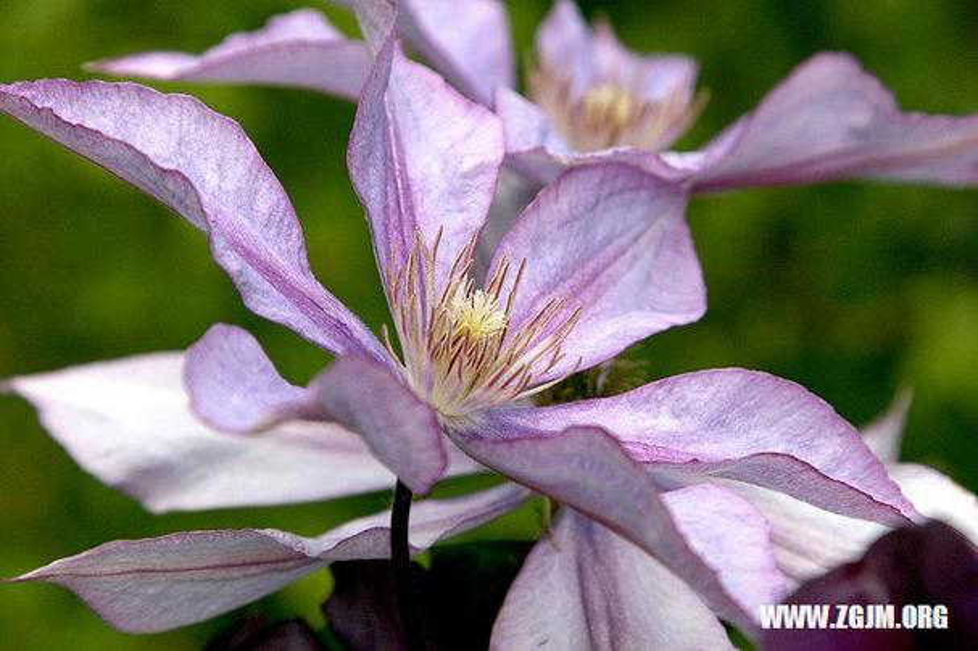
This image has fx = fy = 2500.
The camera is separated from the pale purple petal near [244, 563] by 31 cm.
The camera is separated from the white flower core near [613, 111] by 47 cm.
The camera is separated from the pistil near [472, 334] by 33 cm.
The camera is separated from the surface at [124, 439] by 35 cm.
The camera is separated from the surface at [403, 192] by 34 cm.
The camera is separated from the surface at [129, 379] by 36 cm.
